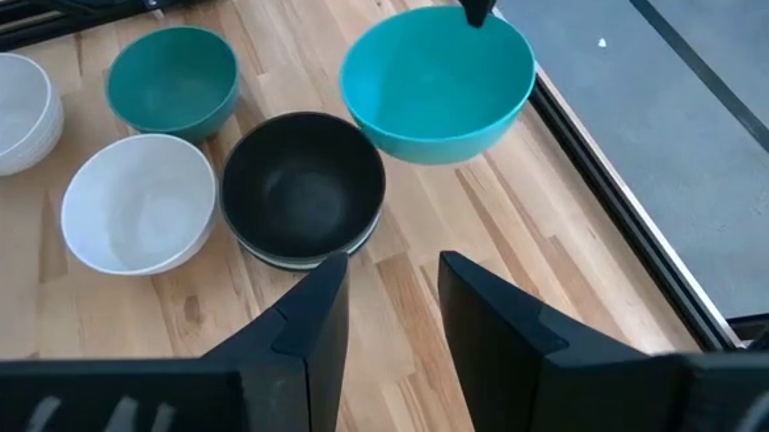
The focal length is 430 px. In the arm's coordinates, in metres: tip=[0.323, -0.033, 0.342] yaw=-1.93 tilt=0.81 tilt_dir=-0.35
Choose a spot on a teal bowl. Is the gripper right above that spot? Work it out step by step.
Teal bowl: at (436, 78)
Where the gripper would land: (374, 370)
Gap right in the image ≈ 0.056 m
Gap up in the image ≈ 0.227 m
Image right, in the arm's axes = (cos(yaw), sin(yaw)) = (cos(-1.93), sin(-1.93)) = (-0.352, -0.936)
Image up, in the arm's axes = (-sin(yaw), cos(yaw)) = (0.936, -0.352)
Move = gap right · image right + gap up · image up = 0.056 · (-0.352, -0.936) + 0.227 · (0.936, -0.352) = (0.193, -0.132) m
Target = tip + move = (0.323, -0.033) + (0.193, -0.132) = (0.516, -0.165) m
Distance to move = √(0.193² + (-0.132)²) = 0.234 m
Lined up (within 0.02 m)? 0.234 ≥ 0.02, so no
